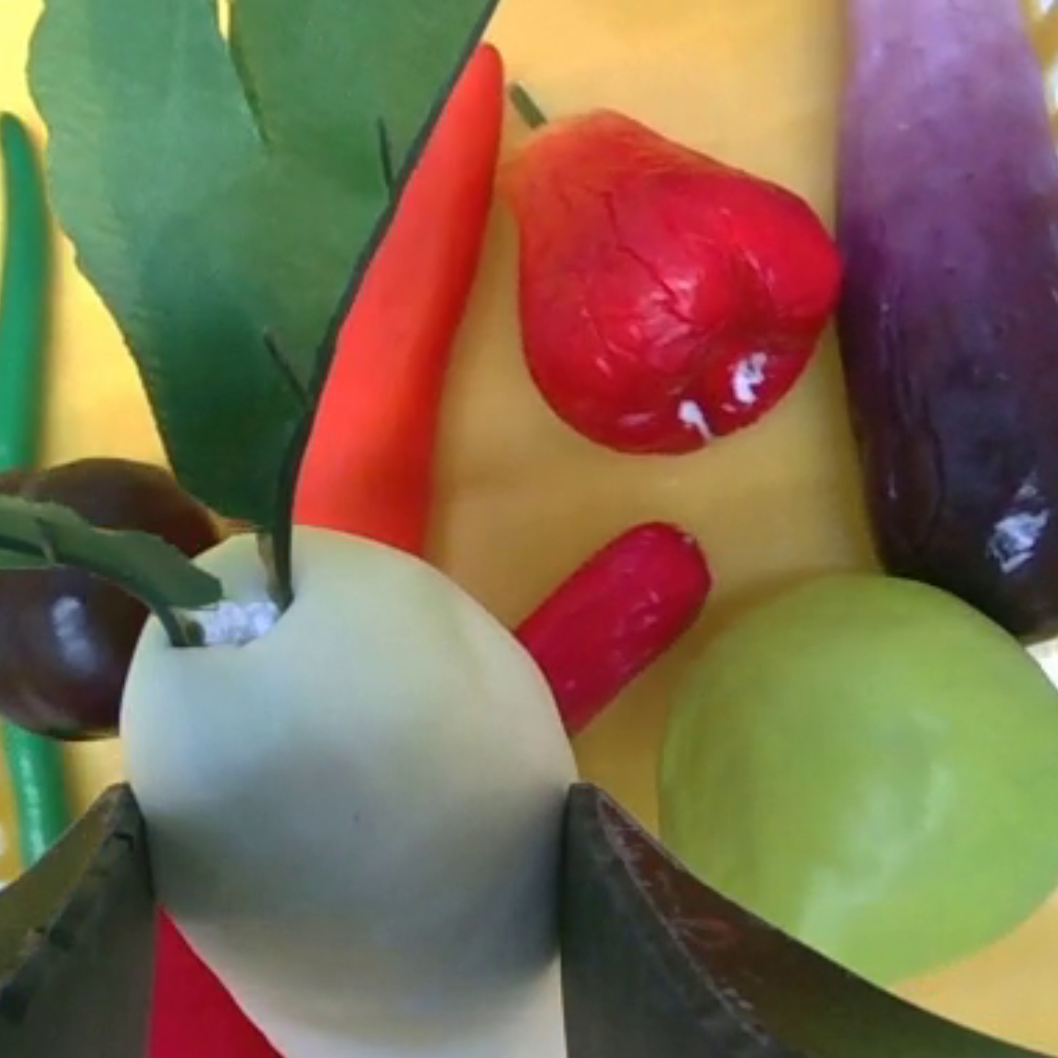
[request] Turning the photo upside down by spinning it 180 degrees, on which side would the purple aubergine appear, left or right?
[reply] Left
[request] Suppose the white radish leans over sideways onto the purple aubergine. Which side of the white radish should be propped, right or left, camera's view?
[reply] Right
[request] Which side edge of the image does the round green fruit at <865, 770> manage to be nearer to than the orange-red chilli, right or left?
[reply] Right
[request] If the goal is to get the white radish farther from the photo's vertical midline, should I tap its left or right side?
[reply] Right
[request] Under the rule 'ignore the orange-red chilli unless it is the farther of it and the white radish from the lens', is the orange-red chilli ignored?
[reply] No
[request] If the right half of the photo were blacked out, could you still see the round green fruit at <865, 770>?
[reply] No
